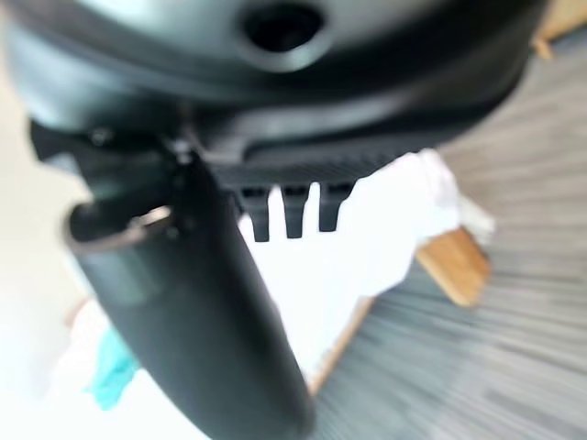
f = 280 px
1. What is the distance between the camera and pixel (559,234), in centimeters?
78.9 centimetres
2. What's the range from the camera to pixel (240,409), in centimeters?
9.0 centimetres
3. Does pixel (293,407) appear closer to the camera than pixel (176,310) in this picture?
No
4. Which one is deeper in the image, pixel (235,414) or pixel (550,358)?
Pixel (550,358)
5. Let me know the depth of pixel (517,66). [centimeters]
4.6 centimetres
